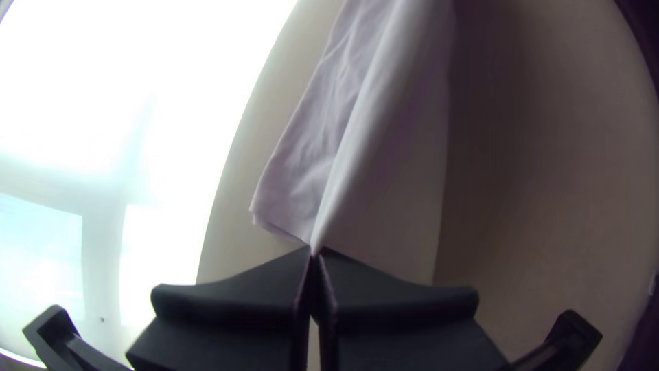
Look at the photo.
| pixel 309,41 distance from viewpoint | 33.5 centimeters |
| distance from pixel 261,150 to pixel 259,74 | 16.9 centimeters |
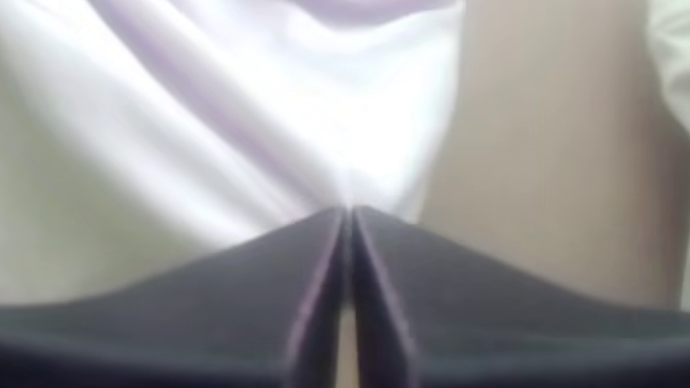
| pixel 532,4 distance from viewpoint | 20.9 centimeters |
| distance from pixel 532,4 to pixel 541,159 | 5.7 centimeters |
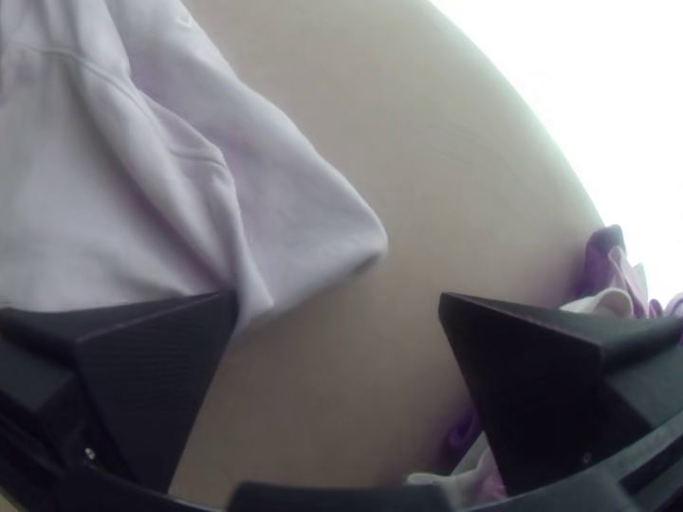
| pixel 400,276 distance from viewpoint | 17.5 centimeters |
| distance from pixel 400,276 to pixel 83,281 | 16.2 centimeters |
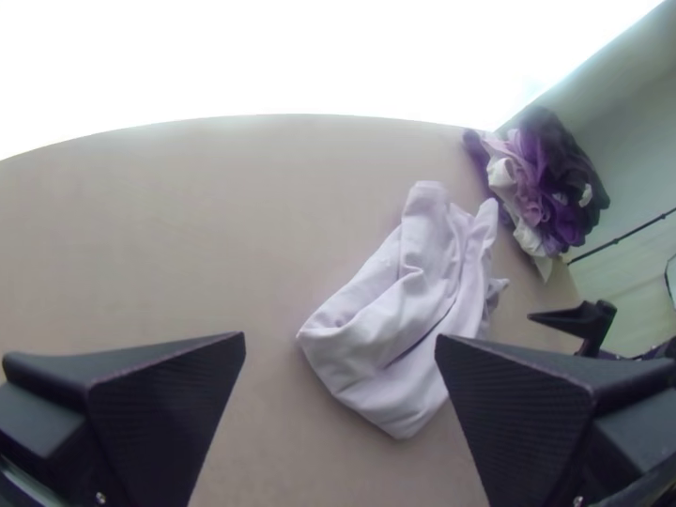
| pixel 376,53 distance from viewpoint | 52.5 centimeters |
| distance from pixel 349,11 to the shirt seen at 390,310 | 46.0 centimeters |
